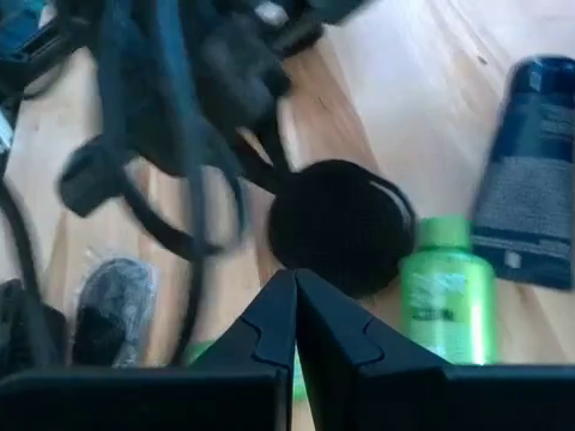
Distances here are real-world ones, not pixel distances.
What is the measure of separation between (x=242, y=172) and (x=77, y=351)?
179 mm

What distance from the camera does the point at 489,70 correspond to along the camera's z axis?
0.224 m

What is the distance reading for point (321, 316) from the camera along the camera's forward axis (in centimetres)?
7.6

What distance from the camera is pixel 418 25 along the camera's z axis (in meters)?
0.257

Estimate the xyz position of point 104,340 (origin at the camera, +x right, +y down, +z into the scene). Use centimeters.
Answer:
(-12.3, 8.4, 25.3)

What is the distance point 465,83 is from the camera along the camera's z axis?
22.7 centimetres

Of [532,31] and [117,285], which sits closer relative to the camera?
[532,31]

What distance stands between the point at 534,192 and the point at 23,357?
1.013 ft

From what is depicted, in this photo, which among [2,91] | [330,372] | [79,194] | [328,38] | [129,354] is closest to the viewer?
[330,372]

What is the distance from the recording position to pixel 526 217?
0.585 feet

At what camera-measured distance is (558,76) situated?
18.2cm

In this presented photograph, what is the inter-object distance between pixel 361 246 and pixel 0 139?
484 millimetres

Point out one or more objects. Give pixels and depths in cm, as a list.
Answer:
- dark blue tube [530, 168]: 18.2 cm
- green bottle [446, 287]: 16.5 cm

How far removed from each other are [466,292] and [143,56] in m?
0.152

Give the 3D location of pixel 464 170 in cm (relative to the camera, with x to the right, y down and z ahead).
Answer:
(9.1, -2.3, 20.8)

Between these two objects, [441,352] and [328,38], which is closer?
[441,352]

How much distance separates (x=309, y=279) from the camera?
0.098 metres

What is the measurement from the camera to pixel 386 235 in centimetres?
20.8
